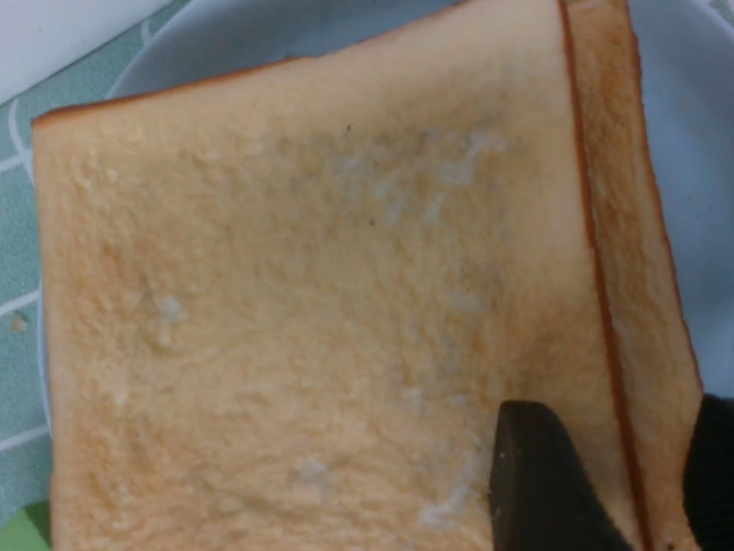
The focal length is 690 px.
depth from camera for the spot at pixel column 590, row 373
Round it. It's about 12 centimeters away.
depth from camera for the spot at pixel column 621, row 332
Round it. It's about 12 centimeters away.
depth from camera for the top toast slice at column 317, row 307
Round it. It's about 13 centimeters away.
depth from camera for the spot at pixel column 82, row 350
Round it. It's about 14 centimeters away.
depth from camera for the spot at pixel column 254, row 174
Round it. It's about 14 centimeters away.
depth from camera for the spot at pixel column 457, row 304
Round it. It's about 13 centimeters away.
